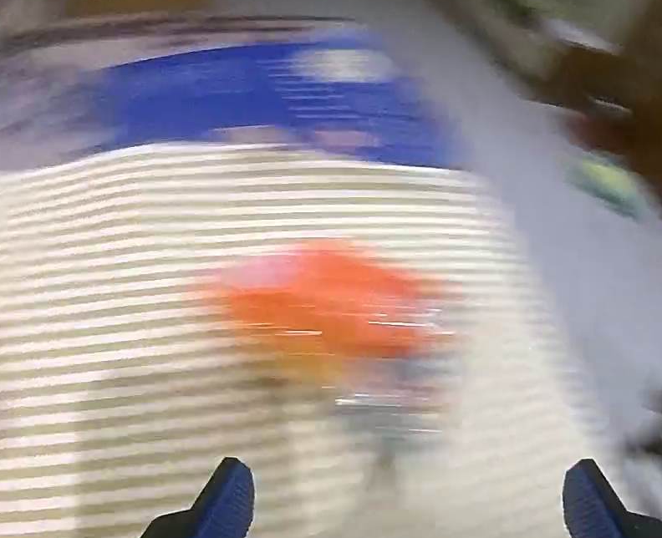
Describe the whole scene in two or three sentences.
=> A motion-blurred view looks down on a pale striped surface with a bright orange, partly shiny item near the middle. A blue item lies beyond it, and a grey area with blurry dark and green things is on the right. Two dark gripper tips show at the bottom edge.
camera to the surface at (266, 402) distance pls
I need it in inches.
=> 9.6
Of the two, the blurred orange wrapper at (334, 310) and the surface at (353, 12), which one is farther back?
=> surface at (353, 12)
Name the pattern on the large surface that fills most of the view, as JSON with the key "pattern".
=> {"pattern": "stripes"}
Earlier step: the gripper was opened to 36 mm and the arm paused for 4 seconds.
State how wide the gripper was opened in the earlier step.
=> 36 mm
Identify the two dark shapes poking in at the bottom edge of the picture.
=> They are the tips of the gripper's fingers.
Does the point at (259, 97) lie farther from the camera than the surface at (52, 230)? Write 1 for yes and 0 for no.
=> 1
